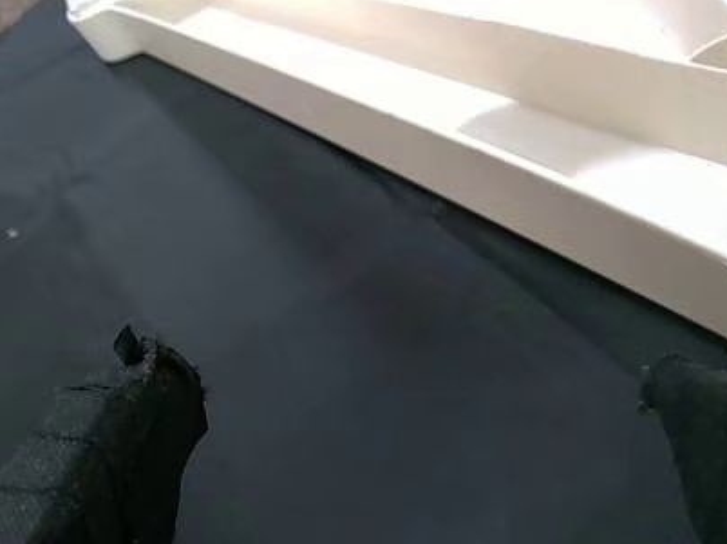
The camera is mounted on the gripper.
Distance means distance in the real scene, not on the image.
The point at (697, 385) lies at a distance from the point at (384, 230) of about 18.1 cm.
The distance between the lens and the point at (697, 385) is 9.2 cm.
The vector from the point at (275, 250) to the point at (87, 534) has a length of 22.5 cm.
